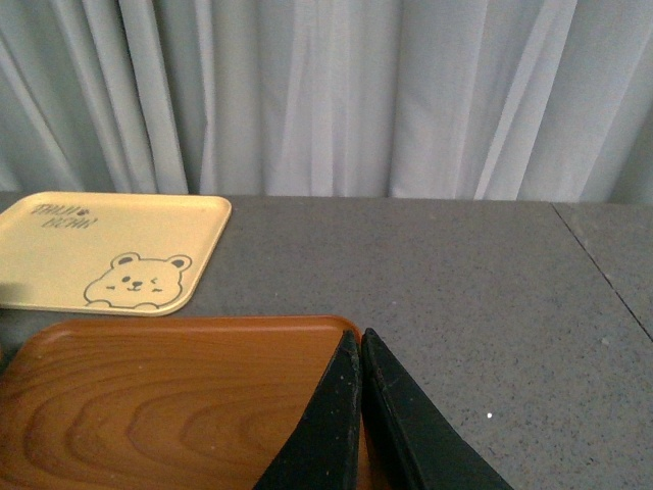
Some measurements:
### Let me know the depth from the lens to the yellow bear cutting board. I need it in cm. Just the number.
49.2

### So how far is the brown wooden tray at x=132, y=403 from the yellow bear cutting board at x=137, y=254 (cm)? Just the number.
21.5

